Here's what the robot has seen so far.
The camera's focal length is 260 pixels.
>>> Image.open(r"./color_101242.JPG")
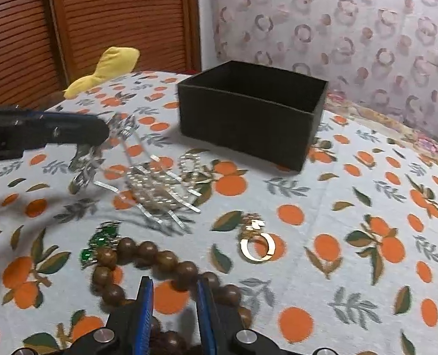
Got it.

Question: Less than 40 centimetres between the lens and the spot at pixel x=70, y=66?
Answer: no

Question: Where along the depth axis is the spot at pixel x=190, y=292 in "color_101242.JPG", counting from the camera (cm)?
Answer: It's about 13.7 centimetres away.

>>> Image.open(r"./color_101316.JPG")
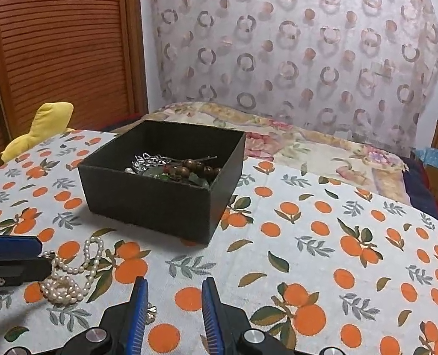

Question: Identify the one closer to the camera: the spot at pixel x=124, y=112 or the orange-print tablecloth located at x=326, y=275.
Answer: The orange-print tablecloth located at x=326, y=275 sits closer.

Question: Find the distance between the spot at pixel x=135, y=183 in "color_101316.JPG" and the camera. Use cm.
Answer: Close to 20.5 centimetres.

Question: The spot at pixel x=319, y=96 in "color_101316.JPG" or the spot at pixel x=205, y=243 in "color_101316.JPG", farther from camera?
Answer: The spot at pixel x=319, y=96 in "color_101316.JPG".

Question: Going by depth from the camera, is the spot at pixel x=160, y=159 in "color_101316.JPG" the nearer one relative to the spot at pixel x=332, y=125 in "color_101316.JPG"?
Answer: yes

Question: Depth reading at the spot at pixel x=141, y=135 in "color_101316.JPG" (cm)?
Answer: It's roughly 31.6 centimetres from the lens.

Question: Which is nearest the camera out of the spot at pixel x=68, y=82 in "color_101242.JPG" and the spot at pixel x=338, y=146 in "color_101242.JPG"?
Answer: I'd say the spot at pixel x=338, y=146 in "color_101242.JPG".

